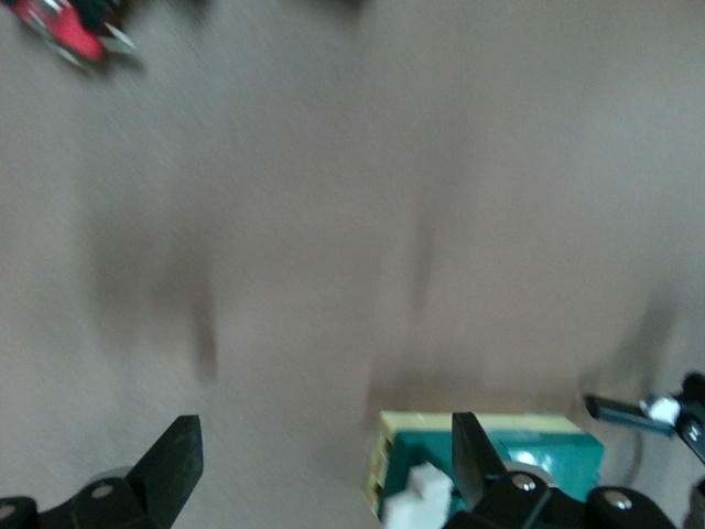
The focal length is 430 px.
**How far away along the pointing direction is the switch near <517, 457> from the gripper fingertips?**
About 3.5cm

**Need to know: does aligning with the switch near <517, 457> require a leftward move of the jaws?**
No

